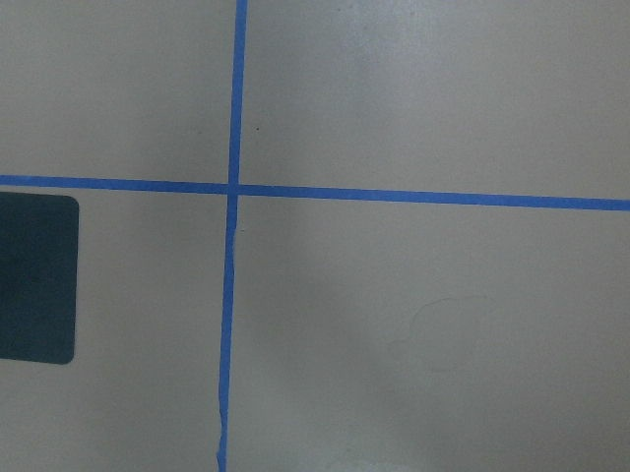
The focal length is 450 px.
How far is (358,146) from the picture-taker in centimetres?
41.8

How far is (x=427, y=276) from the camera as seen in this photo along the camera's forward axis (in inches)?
16.56

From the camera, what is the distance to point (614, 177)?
40.6cm

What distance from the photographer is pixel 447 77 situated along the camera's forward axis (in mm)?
410

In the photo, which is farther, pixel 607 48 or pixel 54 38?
pixel 54 38

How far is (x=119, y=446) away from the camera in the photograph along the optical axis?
0.447m

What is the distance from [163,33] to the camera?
16.66 inches

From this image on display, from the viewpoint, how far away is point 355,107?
16.41 inches

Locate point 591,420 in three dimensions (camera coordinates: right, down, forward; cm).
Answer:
(25.6, 17.3, 41.9)

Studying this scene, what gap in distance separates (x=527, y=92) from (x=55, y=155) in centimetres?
44.3

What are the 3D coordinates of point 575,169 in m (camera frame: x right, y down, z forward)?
(0.234, -0.058, 0.408)

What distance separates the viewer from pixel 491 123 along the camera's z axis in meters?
0.410

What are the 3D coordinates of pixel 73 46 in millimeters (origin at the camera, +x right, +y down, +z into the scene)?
(-229, -178, 429)

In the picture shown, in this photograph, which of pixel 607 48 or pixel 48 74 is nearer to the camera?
pixel 607 48

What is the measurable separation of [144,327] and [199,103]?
0.221 metres

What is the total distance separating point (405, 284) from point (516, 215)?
118 mm

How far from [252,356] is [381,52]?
1.010 ft

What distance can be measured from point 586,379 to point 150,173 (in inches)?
17.70

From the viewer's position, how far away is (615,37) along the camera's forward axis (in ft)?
1.311

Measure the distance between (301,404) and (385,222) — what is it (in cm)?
19.1
